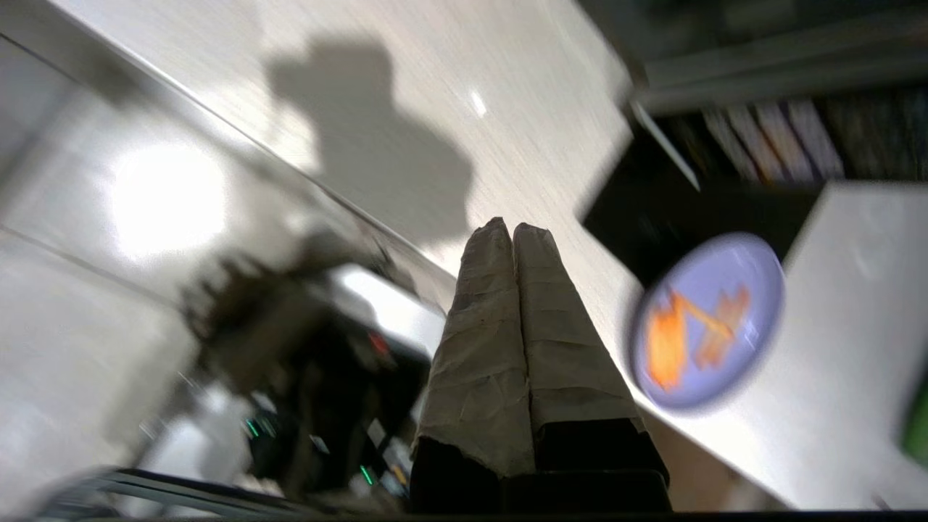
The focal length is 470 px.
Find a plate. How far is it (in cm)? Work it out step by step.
Position in the image: (706, 320)
Edge pixels: (639, 388), (775, 254)
Size in the image = sqrt((775 - 639)^2 + (388 - 254)^2) = 191 px
Actual size ≈ 20.4 cm
Distance from the camera = focal length * actual size / size in the image = 470 * 20.4 / 191 = 50.2 cm
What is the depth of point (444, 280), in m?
0.36
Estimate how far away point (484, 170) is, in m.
0.36
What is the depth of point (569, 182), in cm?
39.3
